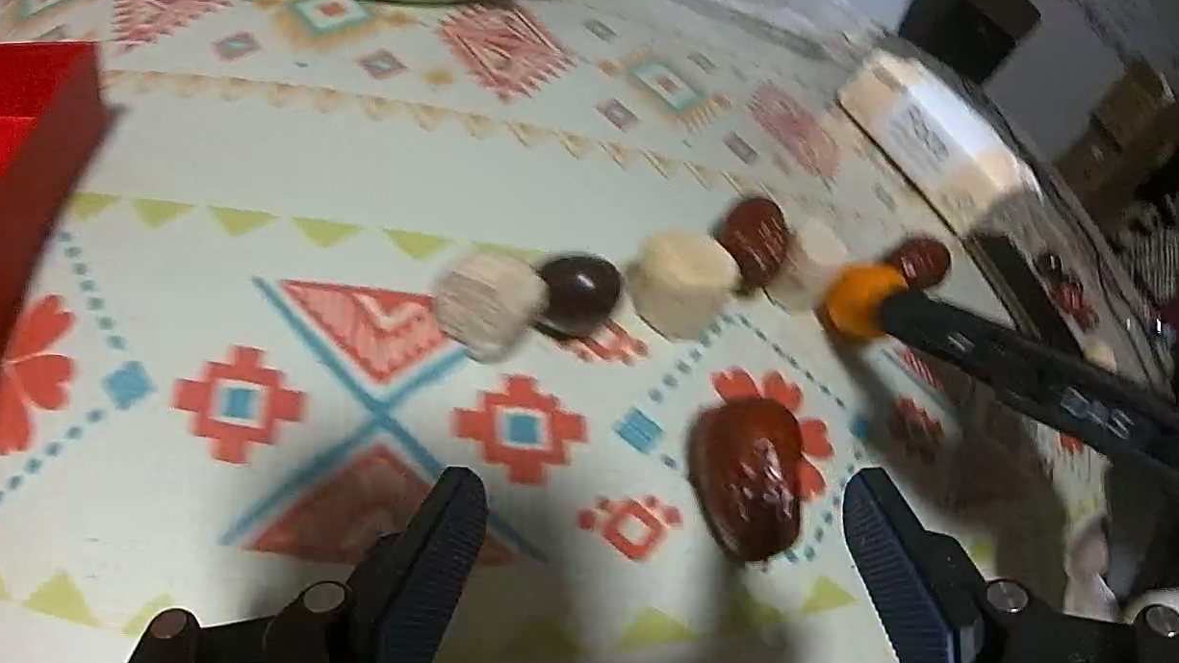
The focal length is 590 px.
Input: What is the maximum extent of the single red date (centimetres)?
Output: Roughly 4.7 cm.
Input: Work out how far the dark chestnut is from the camera's viewpoint. Report lengths in centimetres.
Output: Roughly 16.7 cm.
Input: Guess how far the single red date is from the lens. Report lengths in centimetres.
Output: Roughly 15.4 cm.
